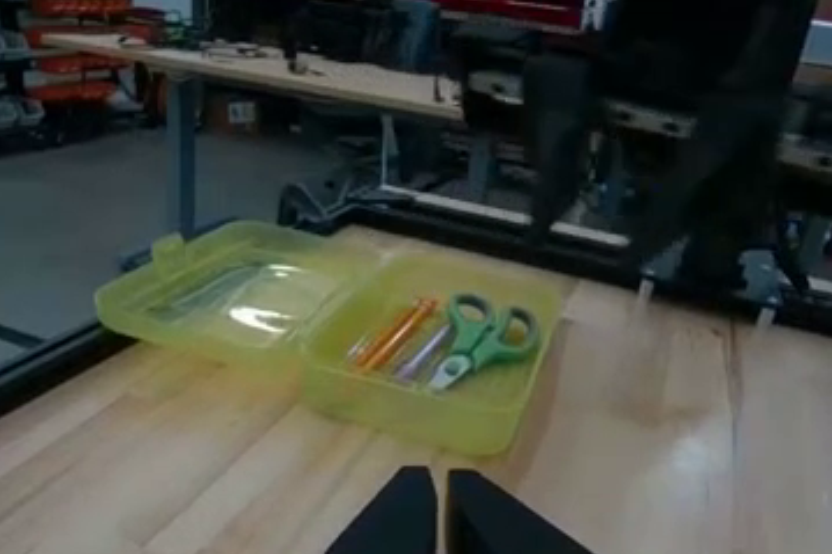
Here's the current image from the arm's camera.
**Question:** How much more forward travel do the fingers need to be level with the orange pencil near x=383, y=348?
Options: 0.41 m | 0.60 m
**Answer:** 0.41 m

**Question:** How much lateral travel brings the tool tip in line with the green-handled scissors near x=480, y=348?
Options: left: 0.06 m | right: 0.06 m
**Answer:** right: 0.06 m

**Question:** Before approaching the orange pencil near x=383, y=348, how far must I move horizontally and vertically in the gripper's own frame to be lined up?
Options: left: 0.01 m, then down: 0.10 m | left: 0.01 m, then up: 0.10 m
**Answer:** left: 0.01 m, then down: 0.10 m

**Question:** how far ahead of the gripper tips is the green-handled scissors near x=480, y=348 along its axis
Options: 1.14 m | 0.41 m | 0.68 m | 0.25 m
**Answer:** 0.41 m

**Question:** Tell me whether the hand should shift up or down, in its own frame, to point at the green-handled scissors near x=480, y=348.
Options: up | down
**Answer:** down

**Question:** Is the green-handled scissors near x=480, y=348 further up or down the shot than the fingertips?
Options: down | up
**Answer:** up

